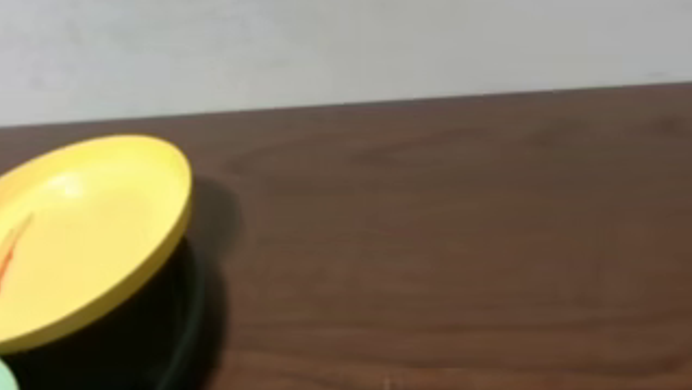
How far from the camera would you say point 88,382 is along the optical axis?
36.8 centimetres

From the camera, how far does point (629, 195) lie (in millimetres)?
434

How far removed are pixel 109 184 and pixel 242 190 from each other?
9.0cm

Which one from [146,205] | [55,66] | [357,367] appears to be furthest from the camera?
[55,66]

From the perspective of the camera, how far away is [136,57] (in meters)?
0.644

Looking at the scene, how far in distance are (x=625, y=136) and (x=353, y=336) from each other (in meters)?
0.268

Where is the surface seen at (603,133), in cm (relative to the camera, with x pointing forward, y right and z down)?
(51.0, 19.2, -4.5)

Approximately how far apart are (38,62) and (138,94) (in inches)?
3.72

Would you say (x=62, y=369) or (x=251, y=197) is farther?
(x=251, y=197)

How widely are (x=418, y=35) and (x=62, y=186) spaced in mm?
295

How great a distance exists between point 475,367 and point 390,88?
32.9 cm

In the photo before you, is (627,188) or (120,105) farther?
(120,105)

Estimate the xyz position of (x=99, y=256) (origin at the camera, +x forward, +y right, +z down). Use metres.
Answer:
(0.441, -0.148, 0.037)

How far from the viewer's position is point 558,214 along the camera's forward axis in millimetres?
431

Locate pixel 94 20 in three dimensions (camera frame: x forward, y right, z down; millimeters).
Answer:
(632, -216, -151)

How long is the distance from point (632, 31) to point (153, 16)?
39.9 centimetres

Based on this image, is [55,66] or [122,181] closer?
[122,181]

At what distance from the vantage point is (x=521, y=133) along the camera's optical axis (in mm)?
528

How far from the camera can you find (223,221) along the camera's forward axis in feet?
1.614

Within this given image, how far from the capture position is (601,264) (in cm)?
38.2

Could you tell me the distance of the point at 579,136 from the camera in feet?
1.683

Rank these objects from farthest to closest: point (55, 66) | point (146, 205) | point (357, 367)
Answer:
1. point (55, 66)
2. point (146, 205)
3. point (357, 367)

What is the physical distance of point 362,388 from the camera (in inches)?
13.21
